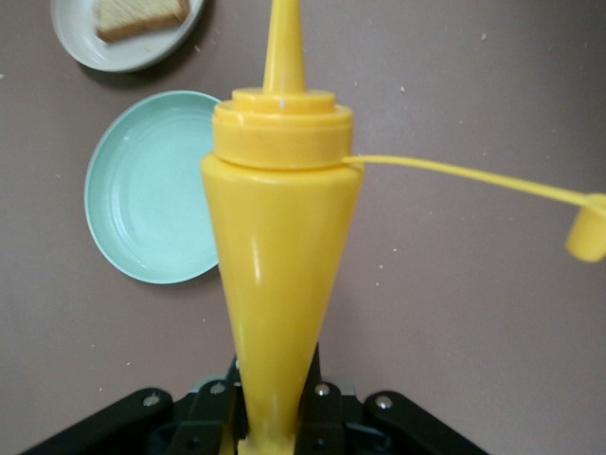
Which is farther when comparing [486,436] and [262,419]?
[486,436]

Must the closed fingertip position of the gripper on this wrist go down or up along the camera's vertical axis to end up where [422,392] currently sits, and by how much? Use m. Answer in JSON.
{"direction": "down", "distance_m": 0.081}

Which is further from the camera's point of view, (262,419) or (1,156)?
(1,156)

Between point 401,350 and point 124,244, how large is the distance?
29.8 cm

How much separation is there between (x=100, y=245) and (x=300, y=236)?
0.361 m

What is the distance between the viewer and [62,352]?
0.400 m

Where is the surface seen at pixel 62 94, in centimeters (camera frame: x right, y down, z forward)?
(-30.4, -16.8, 45.3)

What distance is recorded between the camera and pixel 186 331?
37.0cm

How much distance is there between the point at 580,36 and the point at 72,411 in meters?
0.620

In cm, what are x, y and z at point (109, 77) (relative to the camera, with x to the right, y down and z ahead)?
(-23.7, -18.3, 43.9)

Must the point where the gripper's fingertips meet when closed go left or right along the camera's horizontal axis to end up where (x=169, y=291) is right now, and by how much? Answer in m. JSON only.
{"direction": "left", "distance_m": 0.130}

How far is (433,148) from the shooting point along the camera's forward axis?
34.2 cm

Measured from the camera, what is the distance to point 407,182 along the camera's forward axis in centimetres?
34.2

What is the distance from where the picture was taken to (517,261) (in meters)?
0.312

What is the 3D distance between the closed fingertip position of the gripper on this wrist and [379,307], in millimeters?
185

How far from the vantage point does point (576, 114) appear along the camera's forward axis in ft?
1.046

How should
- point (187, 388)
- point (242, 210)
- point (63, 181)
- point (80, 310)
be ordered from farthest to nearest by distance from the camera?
point (63, 181) → point (80, 310) → point (187, 388) → point (242, 210)

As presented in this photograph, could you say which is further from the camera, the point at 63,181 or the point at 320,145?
the point at 63,181

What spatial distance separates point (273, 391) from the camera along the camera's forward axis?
0.109 meters

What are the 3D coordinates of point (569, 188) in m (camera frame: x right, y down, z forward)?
(0.227, -0.035, 0.311)

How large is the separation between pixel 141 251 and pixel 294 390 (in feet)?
1.056

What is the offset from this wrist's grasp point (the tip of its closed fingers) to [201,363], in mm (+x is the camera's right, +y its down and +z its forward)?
(-92, 73, 198)

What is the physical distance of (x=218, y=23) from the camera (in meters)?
0.415

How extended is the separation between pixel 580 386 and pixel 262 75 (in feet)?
1.330

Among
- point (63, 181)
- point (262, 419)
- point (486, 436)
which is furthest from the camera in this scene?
point (63, 181)

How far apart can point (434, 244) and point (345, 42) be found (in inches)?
8.86

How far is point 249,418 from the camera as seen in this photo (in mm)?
119
